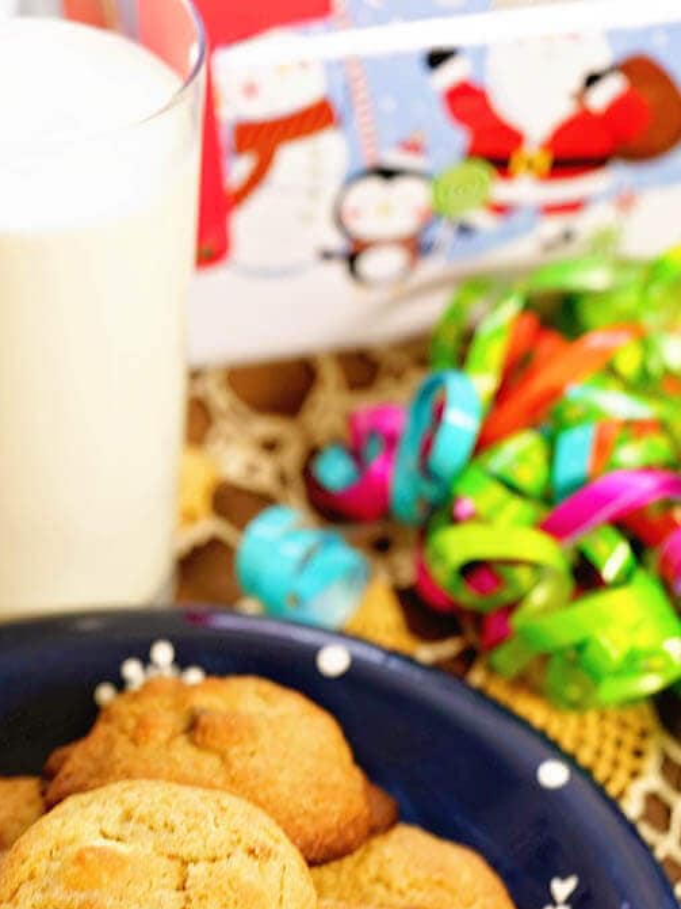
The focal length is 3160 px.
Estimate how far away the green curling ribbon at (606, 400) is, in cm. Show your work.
Opposite edges: (551, 413), (659, 408)
Real size ≈ 2.3 cm
Size in pixels = sqrt((659 - 551)^2 + (413 - 408)^2) = 108 px
Depth = focal length * real size / size in pixels = 3160 * 2.3 / 108 = 67.3 cm
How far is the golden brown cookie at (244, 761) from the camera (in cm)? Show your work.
Opposite edges: (57, 752), (392, 822)
Real size ≈ 6.2 cm
Size in pixels = sqrt((392 - 57)^2 + (822 - 752)^2) = 342 px
Depth = focal length * real size / size in pixels = 3160 * 6.2 / 342 = 57.3 cm
